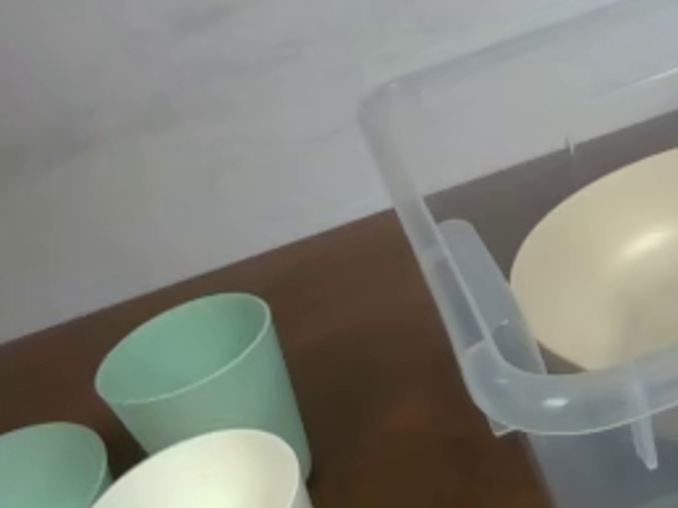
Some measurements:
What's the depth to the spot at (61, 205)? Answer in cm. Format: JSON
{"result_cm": 62.1}
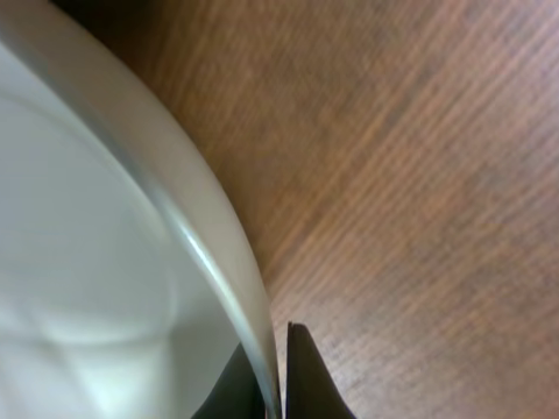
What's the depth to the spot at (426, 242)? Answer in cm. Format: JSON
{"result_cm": 9.9}
